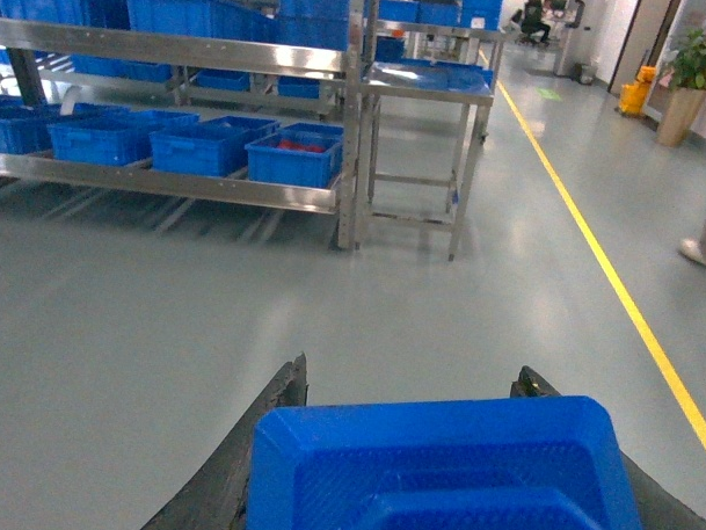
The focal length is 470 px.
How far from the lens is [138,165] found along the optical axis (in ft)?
6.909

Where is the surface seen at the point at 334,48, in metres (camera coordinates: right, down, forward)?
(-0.082, -0.980, 2.149)

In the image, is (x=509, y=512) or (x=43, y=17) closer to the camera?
(x=509, y=512)

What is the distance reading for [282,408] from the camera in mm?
66

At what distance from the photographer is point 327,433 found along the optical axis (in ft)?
0.199

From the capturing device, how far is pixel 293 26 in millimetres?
2145

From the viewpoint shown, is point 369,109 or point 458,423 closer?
point 458,423

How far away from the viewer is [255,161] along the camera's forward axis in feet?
6.556

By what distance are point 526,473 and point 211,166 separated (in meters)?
2.153

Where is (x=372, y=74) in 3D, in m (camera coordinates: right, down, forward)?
(0.088, -0.841, 2.096)

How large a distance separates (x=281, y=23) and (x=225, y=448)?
2339mm

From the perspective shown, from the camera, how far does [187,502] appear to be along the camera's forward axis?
2.45 inches

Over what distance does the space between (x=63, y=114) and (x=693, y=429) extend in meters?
2.936

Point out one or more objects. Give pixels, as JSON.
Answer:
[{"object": "stainless-steel bottom shelf", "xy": [175, 182]}]

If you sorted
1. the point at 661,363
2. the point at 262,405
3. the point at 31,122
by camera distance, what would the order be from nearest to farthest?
the point at 262,405
the point at 661,363
the point at 31,122

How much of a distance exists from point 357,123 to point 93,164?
114.9 centimetres

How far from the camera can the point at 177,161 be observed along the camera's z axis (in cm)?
207.3

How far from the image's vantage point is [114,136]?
6.612 ft
